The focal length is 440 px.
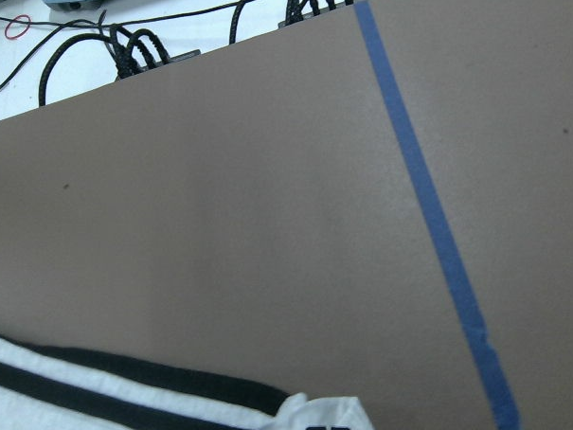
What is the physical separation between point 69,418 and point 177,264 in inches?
3.64

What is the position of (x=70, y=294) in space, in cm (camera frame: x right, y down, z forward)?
(-12.6, 4.6, 25.6)

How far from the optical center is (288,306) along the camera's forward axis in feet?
0.726

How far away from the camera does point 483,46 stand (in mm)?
259

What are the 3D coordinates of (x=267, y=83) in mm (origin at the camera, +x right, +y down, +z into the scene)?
(-12, -86, 287)

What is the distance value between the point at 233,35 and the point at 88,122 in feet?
0.447

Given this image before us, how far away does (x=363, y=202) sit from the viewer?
0.236m

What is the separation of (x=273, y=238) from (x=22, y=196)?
18.3 cm

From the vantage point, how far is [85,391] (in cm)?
22.4

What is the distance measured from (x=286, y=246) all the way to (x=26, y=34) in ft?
1.730

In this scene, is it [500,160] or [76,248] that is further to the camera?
[76,248]

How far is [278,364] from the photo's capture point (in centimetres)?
21.0

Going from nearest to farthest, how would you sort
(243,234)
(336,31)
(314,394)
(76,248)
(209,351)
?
(314,394) < (209,351) < (243,234) < (76,248) < (336,31)

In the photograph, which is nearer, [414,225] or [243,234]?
[414,225]

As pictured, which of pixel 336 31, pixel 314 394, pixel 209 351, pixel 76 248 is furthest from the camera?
pixel 336 31

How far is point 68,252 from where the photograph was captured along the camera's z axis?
10.57 inches

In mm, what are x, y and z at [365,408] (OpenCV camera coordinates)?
(35, 86, 193)

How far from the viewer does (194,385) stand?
0.215m

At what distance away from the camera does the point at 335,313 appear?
214mm

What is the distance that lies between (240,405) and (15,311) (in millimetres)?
153

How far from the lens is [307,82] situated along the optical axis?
0.279 m

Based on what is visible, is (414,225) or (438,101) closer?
(414,225)

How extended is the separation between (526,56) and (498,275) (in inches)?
5.25
